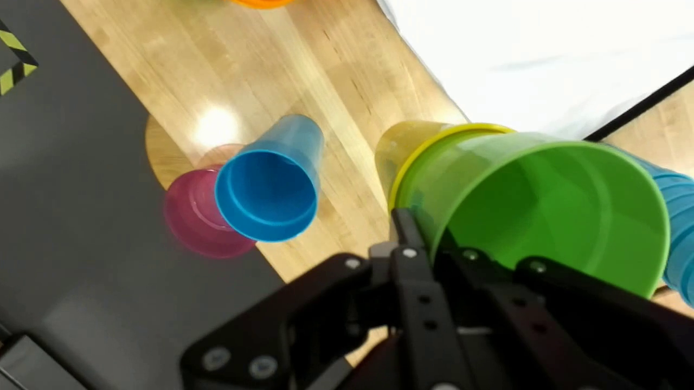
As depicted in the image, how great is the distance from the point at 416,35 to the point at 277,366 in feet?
1.26

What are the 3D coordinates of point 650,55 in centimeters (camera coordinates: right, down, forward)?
(30.3, -14.0, 39.8)

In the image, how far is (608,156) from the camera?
0.502 feet

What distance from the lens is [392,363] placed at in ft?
0.28

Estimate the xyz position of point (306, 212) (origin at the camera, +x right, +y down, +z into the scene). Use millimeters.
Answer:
(-38, 16, 373)

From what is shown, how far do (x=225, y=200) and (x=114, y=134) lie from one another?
1.50m

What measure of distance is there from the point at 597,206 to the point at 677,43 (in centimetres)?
33.5

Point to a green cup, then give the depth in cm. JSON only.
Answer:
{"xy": [547, 216], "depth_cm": 20.8}

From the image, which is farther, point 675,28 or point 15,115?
point 15,115

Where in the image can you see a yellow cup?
(404,149)

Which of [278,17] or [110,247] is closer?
[278,17]

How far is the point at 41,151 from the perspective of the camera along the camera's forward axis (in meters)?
1.64

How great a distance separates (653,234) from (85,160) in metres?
1.92

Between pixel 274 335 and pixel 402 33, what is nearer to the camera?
pixel 274 335

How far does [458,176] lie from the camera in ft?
0.48

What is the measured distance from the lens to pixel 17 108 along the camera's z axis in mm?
1558

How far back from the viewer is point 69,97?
152.6cm

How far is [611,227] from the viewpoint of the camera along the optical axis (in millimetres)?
177

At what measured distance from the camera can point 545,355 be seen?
76mm
